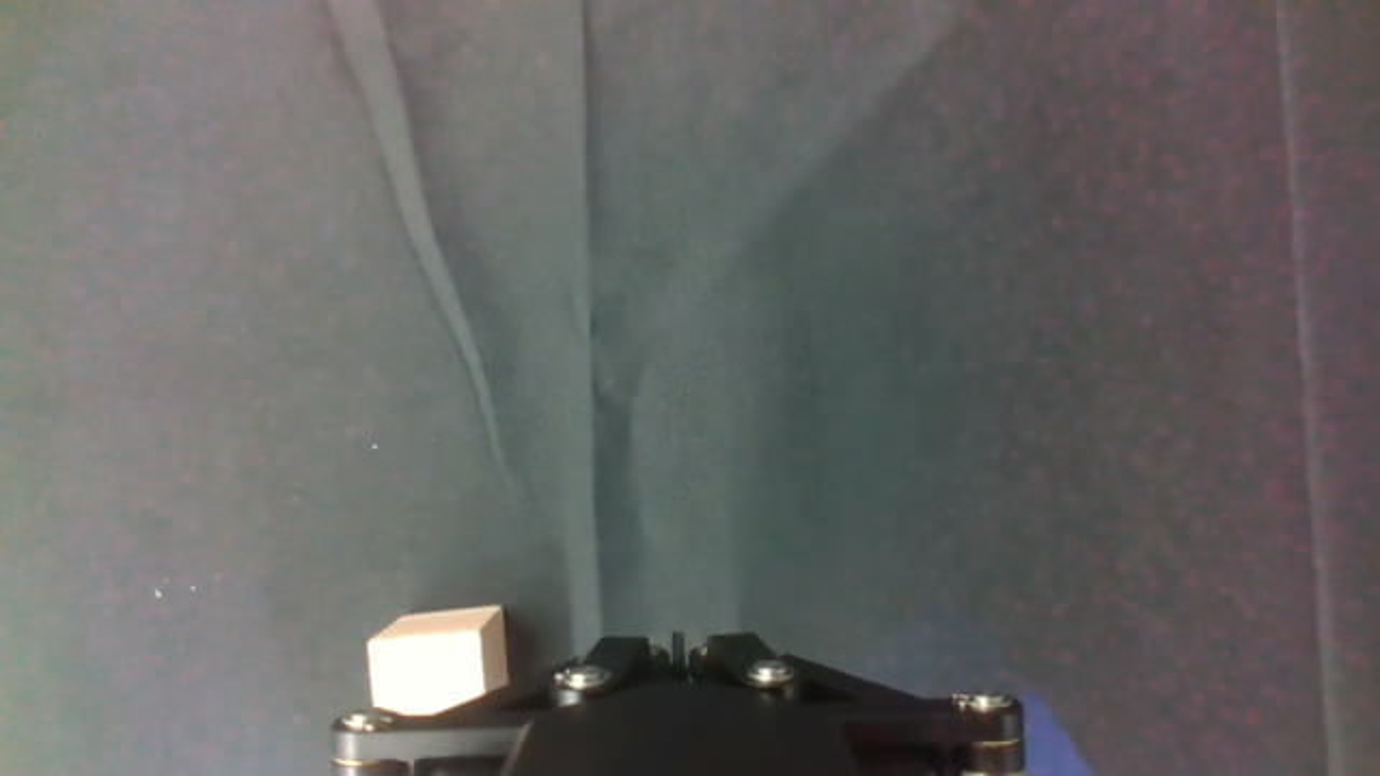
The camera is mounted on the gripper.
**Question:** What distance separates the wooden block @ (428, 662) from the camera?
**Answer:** about 258 mm

